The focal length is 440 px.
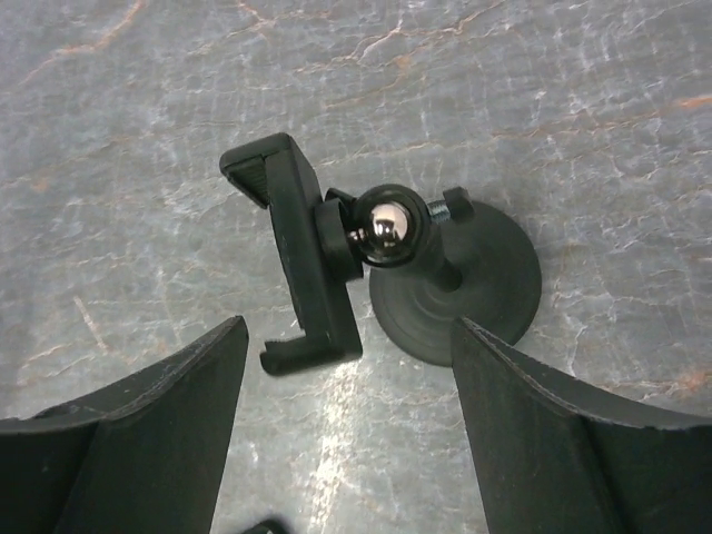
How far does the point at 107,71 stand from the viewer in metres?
0.437

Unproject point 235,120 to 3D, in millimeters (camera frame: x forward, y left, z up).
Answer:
(376, 103, 128)

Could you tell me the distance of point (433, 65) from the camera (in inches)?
12.76

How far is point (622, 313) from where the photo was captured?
26.3cm

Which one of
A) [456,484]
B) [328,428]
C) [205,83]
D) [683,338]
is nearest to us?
[683,338]

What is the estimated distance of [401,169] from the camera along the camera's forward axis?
32.1cm

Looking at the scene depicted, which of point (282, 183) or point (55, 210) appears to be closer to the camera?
point (282, 183)

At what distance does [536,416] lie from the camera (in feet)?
0.267

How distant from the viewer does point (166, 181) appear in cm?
39.2

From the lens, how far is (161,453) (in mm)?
84

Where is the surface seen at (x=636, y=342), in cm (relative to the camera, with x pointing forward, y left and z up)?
(25.8, -17.0, -4.4)

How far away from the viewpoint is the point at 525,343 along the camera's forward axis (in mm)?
278

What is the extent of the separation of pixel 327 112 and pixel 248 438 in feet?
0.860

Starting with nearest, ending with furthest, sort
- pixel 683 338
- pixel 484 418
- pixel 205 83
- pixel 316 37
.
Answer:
1. pixel 484 418
2. pixel 683 338
3. pixel 316 37
4. pixel 205 83

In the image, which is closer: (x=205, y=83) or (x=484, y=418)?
(x=484, y=418)

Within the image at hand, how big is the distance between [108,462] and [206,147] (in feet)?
1.170

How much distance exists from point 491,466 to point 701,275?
22.7 cm

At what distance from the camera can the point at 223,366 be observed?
124mm

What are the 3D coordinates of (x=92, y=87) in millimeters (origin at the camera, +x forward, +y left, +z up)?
(441, 268, 185)

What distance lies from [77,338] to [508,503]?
423 millimetres

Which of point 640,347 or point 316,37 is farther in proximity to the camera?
point 316,37

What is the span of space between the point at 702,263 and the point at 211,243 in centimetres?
34.5

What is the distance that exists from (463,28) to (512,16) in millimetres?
34
